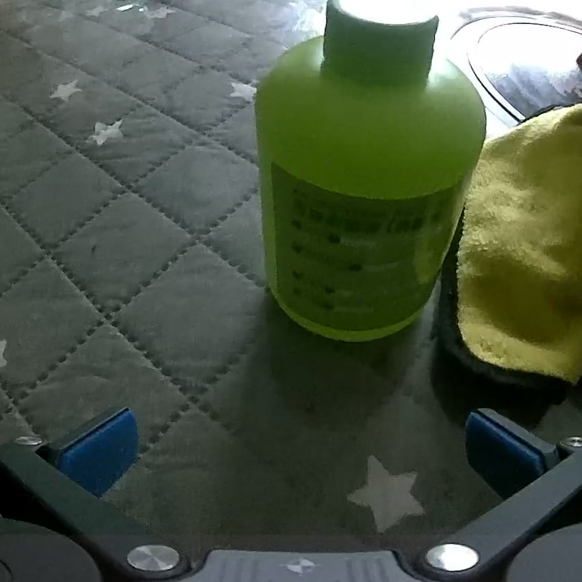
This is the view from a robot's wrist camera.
In this image, is the green bottle narrower than 27 mm?
a. No
b. Yes
a
Depth of the green cap from the viewer?
a. 209 mm
b. 107 mm
c. 411 mm
d. 54 mm
b
